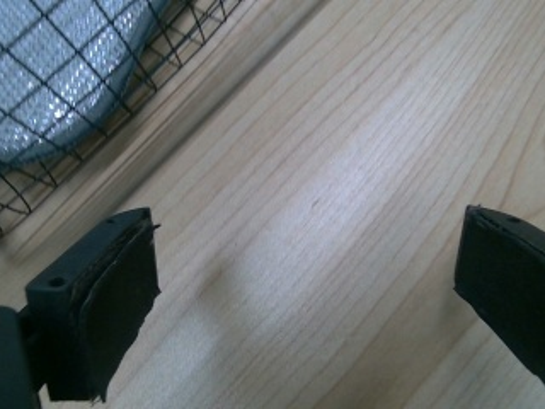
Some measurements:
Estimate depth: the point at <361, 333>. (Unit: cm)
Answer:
11.4 centimeters
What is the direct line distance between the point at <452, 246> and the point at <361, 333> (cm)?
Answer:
4.0 centimeters
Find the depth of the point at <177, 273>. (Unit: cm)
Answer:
12.8 centimeters
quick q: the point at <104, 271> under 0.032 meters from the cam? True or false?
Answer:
false
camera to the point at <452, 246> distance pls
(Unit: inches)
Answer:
4.6 inches
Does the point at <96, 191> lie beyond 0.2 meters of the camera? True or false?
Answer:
false
